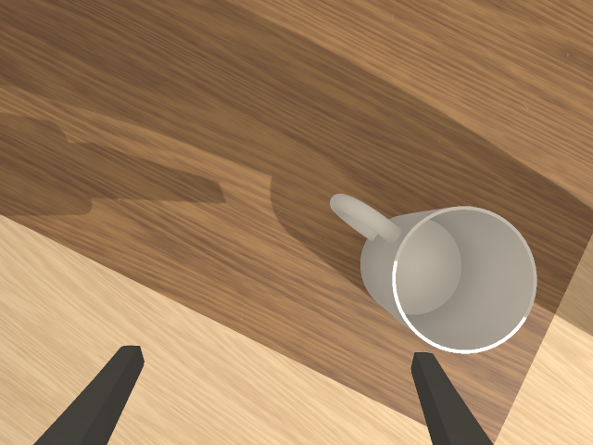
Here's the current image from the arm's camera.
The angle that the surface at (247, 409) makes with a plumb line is 90 deg.
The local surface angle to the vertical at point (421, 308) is 89 deg.
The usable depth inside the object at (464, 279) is 7 cm.
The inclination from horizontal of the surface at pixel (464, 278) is 88 deg.
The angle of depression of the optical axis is 88 deg.
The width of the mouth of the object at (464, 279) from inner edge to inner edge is 7 cm.
